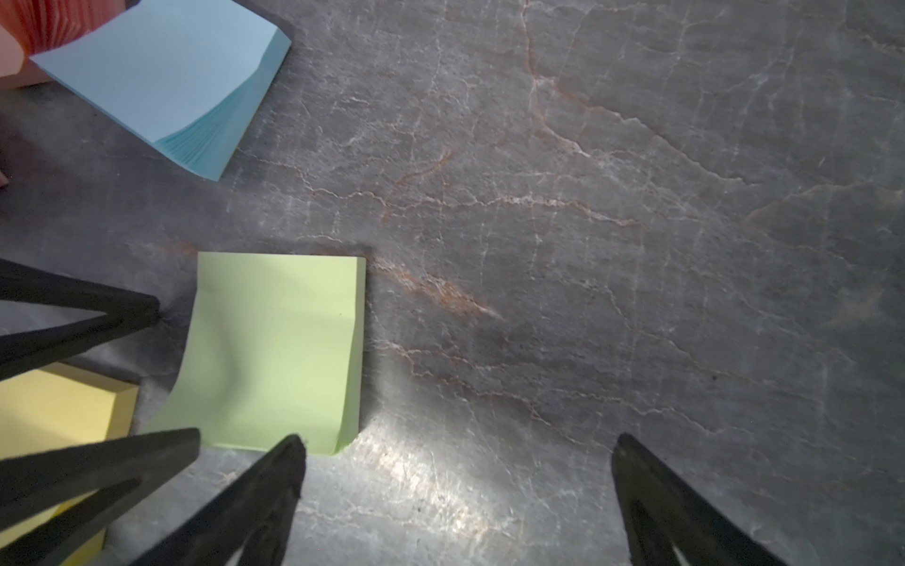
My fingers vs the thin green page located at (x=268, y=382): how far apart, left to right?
Left by 3.2 inches
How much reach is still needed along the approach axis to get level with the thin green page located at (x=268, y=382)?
1.6 inches
